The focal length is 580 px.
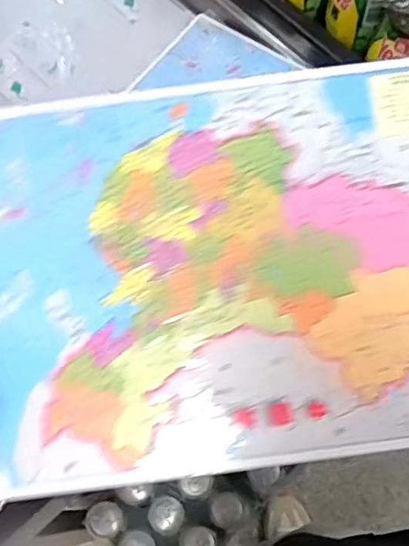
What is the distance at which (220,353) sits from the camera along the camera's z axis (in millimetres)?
382

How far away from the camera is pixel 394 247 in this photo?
1.287ft

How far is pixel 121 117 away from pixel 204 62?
1.225ft

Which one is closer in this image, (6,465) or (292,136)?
(6,465)

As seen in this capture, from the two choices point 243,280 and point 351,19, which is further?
point 351,19

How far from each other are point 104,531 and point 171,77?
64.7 cm

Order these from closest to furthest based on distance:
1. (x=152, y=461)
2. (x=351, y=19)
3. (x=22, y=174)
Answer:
1. (x=152, y=461)
2. (x=22, y=174)
3. (x=351, y=19)

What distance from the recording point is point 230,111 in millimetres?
418

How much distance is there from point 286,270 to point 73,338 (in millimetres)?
148

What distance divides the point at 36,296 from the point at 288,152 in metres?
0.196

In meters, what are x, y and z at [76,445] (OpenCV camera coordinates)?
(-0.084, 0.113, 0.371)

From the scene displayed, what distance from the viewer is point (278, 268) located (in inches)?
15.30

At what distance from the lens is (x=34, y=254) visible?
0.400 meters

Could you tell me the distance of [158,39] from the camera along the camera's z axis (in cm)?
81.1

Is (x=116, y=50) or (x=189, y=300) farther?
(x=116, y=50)

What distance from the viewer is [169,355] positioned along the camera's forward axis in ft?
1.259

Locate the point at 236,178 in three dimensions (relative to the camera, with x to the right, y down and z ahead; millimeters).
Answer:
(22, -62, 405)

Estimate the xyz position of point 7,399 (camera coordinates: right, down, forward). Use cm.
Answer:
(-12.9, 8.4, 37.9)

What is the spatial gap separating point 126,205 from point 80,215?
0.105ft

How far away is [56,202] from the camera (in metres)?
0.408

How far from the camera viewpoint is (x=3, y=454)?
371 millimetres

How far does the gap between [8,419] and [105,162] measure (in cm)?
18.4

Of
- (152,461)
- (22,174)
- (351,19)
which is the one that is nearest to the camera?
(152,461)
